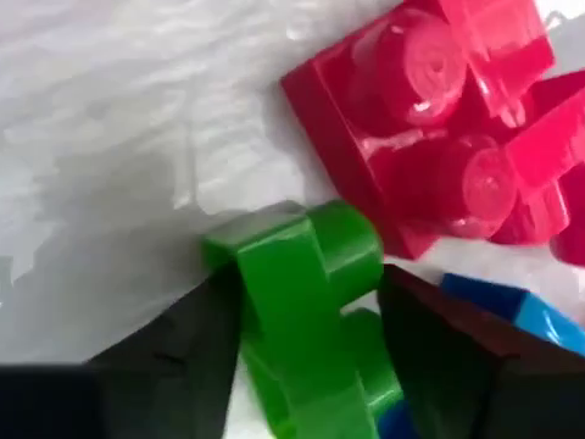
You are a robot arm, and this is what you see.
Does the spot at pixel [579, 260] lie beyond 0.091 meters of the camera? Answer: yes
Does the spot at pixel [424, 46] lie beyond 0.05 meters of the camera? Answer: yes
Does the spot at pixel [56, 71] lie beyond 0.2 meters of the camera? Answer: no
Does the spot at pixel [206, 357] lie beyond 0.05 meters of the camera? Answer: yes
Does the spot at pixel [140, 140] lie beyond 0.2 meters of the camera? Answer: no
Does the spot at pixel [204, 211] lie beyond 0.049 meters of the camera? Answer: yes
